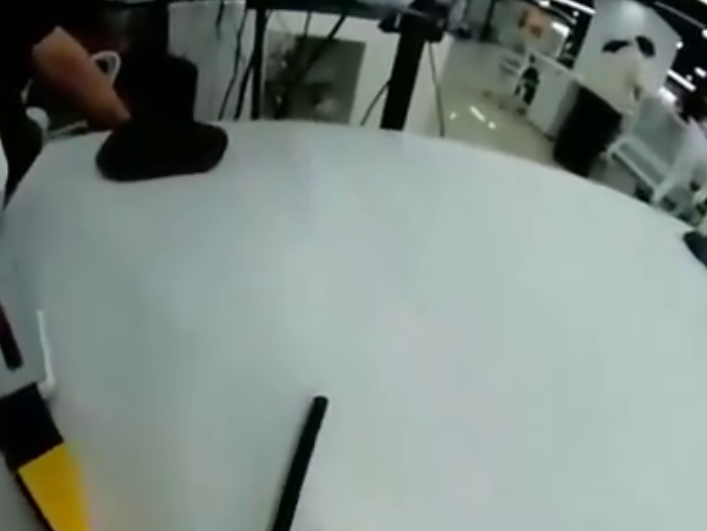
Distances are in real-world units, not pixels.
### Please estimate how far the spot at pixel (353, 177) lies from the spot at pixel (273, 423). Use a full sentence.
The segment joining the spot at pixel (353, 177) and the spot at pixel (273, 423) has a length of 21.9 cm.

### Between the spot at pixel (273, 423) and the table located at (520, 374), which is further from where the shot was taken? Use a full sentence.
Ranking the table located at (520, 374) and the spot at pixel (273, 423) by depth, the farther comes out as the table located at (520, 374).

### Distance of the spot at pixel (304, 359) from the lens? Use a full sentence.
From where the picture was taken, the spot at pixel (304, 359) is about 18.5 cm away.

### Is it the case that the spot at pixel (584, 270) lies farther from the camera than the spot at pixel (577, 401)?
yes

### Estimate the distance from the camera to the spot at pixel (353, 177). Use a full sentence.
The spot at pixel (353, 177) sits 32.3 cm from the camera.

